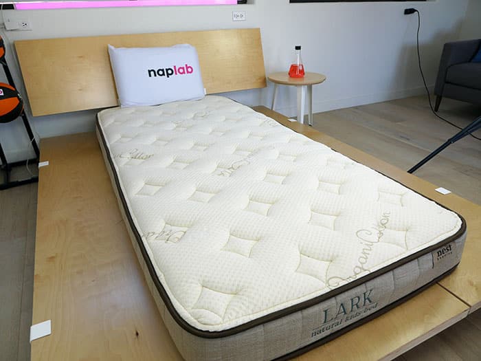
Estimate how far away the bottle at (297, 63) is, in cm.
280.4
